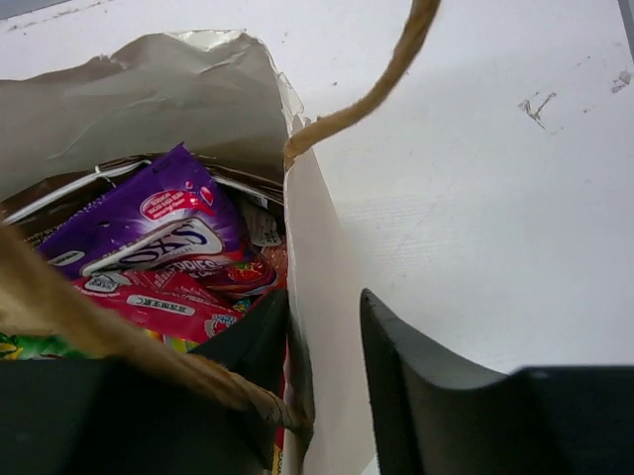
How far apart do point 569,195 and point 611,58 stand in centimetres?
13.9

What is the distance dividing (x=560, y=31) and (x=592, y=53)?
0.038m

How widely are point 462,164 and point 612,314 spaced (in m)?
0.192

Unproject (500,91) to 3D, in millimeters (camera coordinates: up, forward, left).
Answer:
(151, 383, -174)

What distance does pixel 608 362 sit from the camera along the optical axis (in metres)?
0.343

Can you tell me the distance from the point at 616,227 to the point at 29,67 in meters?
0.680

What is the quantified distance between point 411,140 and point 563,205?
0.512 ft

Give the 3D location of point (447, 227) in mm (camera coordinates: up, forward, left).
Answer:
(16, 380, -119)

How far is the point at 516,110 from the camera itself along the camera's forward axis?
379 millimetres

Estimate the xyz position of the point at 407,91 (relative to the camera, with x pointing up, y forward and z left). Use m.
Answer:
(0.156, 0.398, -0.085)

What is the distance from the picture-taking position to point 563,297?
356 millimetres

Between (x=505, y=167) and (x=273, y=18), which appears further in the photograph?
(x=273, y=18)

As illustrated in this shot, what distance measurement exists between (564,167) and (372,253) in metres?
0.199

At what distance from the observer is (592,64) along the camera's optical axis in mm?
371

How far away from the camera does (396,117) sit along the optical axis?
1.305 ft

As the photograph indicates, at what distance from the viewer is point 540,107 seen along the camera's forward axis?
1.231ft

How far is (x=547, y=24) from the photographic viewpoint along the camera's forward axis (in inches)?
15.01

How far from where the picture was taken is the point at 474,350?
366 mm

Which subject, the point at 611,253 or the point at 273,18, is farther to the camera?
the point at 273,18

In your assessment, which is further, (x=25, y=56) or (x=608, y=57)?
(x=25, y=56)

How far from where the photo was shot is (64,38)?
0.475m
